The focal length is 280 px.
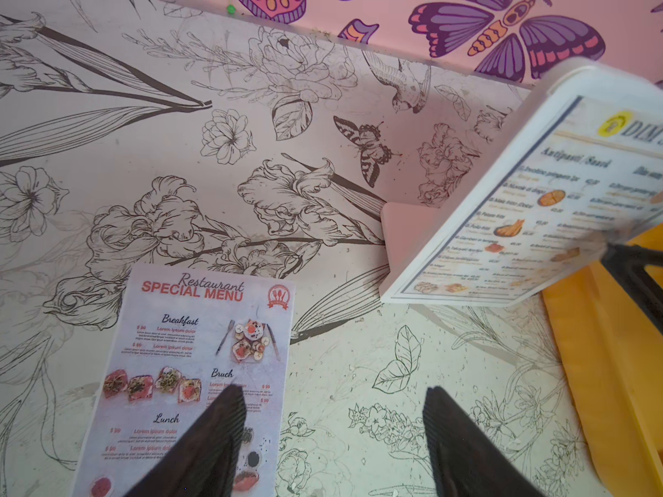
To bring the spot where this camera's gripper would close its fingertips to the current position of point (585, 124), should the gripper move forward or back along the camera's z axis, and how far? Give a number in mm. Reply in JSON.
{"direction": "forward", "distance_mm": 39}

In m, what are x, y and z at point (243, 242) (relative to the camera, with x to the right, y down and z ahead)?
(-0.085, -0.006, 0.271)

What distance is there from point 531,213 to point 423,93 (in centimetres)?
28.1

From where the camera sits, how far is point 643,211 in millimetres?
191

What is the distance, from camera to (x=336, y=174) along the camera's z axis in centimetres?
31.9

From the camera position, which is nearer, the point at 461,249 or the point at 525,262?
the point at 461,249

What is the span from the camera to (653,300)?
0.558 ft

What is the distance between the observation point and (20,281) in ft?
0.720

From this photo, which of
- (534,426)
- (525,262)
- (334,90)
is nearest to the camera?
(525,262)

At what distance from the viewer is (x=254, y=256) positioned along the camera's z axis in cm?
27.0

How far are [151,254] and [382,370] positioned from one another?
0.763 feet

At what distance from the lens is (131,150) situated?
26.9 centimetres

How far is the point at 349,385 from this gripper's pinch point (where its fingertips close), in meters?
0.176

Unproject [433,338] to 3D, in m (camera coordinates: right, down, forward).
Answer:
(0.106, 0.088, 0.291)

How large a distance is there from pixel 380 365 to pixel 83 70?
0.403m

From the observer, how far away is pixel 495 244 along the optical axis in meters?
0.212

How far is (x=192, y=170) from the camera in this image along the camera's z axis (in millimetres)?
278

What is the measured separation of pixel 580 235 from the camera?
21.0 centimetres

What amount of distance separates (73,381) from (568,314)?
1.504 feet

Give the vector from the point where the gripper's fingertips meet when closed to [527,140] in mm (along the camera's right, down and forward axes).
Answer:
(99, -101, 44)

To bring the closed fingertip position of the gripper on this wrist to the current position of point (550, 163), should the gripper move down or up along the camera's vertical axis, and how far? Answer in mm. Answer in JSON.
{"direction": "up", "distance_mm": 93}

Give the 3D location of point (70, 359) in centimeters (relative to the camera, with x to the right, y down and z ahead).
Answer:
(-19.6, 7.8, 21.4)

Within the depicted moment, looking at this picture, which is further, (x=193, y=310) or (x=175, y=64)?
(x=175, y=64)

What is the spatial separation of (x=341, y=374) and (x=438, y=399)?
0.612 feet

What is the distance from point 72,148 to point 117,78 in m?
0.085

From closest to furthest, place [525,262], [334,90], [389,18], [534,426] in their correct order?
[525,262] → [534,426] → [334,90] → [389,18]
